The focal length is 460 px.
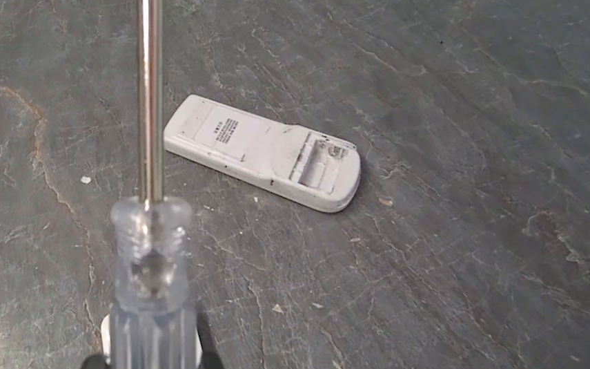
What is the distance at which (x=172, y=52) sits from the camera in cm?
44.0

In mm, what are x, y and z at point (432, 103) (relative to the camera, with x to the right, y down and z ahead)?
(106, -66, 435)

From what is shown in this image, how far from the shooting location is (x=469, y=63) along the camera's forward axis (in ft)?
1.548

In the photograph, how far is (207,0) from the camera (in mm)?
499

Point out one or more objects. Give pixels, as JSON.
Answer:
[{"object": "screwdriver", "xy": [152, 50]}]

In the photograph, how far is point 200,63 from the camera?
1.426 ft

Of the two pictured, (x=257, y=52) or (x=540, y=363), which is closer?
(x=540, y=363)

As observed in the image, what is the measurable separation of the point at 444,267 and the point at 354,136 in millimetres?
111

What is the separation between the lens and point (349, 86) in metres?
0.437

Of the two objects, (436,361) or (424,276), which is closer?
(436,361)

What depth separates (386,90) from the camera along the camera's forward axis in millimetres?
439

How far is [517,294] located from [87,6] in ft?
1.485

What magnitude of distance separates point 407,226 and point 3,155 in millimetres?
312

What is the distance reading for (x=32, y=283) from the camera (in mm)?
285

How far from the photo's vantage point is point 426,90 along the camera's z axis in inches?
17.47

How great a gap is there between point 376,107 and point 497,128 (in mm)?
88

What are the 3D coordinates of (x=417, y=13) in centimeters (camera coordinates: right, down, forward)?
(11.6, -16.5, 51.2)

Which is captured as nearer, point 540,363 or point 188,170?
point 540,363
